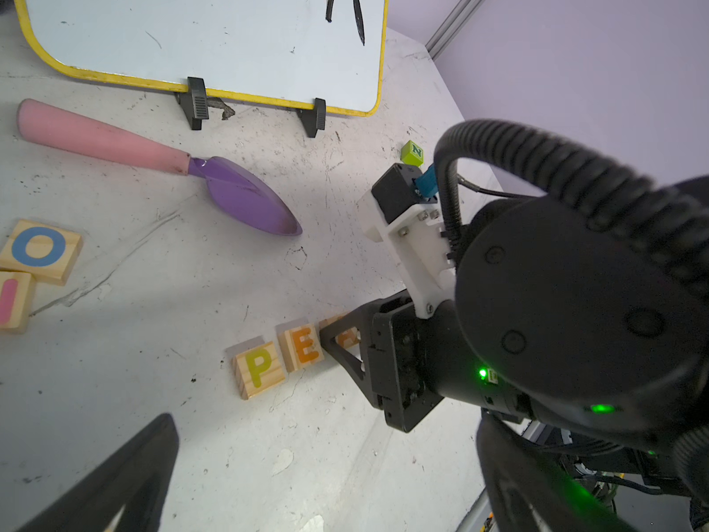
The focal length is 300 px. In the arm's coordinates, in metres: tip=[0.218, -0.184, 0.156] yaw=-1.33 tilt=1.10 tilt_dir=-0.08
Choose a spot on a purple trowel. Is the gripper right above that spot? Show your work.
Purple trowel: pixel (50, 126)
Where the gripper would land: (220, 443)
Gap right in the picture ≈ -0.149 m
Gap up in the picture ≈ 0.168 m
Picture right, in the arm's axes = (cos(yaw), sin(yaw)) = (cos(-1.33), sin(-1.33)) = (0.238, -0.971)
Picture up, in the arm's axes = (-sin(yaw), cos(yaw)) = (0.971, 0.238)
Move = gap right × picture right + gap up × picture up = -0.149 × (0.238, -0.971) + 0.168 × (0.971, 0.238) = (0.128, 0.185) m
Target = tip + move = (0.218, -0.184) + (0.128, 0.185) = (0.346, 0.001) m
Distance to move = √(0.128² + 0.185²) = 0.225 m
Lined up (within 0.02 m)? 0.225 ≥ 0.02, so no
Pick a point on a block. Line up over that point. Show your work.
Block: pixel (41, 250)
Where the gripper would land: (220, 443)
Gap right in the picture ≈ -0.125 m
Gap up in the picture ≈ 0.090 m
Picture right, in the arm's axes = (cos(yaw), sin(yaw)) = (cos(-1.33), sin(-1.33)) = (0.238, -0.971)
Picture up, in the arm's axes = (-sin(yaw), cos(yaw)) = (0.971, 0.238)
Move = gap right × picture right + gap up × picture up = -0.125 × (0.238, -0.971) + 0.090 × (0.971, 0.238) = (0.058, 0.143) m
Target = tip + move = (0.218, -0.184) + (0.058, 0.143) = (0.276, -0.041) m
Distance to move = √(0.058² + 0.143²) = 0.154 m
Lined up before the move (within 0.02 m)? 0.154 ≥ 0.02, so no
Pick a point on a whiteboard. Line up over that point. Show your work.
Whiteboard: pixel (265, 50)
Where the gripper would land: (220, 443)
Gap right in the picture ≈ -0.031 m, after correcting for the viewing angle (in raw pixels, the point is right of the landing spot)
Gap up in the picture ≈ 0.317 m
Picture right, in the arm's axes = (cos(yaw), sin(yaw)) = (cos(-1.33), sin(-1.33)) = (0.238, -0.971)
Picture up, in the arm's axes = (-sin(yaw), cos(yaw)) = (0.971, 0.238)
Move = gap right × picture right + gap up × picture up = -0.031 × (0.238, -0.971) + 0.317 × (0.971, 0.238) = (0.300, 0.106) m
Target = tip + move = (0.218, -0.184) + (0.300, 0.106) = (0.518, -0.078) m
Distance to move = √(0.300² + 0.106²) = 0.318 m
Lined up before the move (within 0.02 m)? 0.318 ≥ 0.02, so no
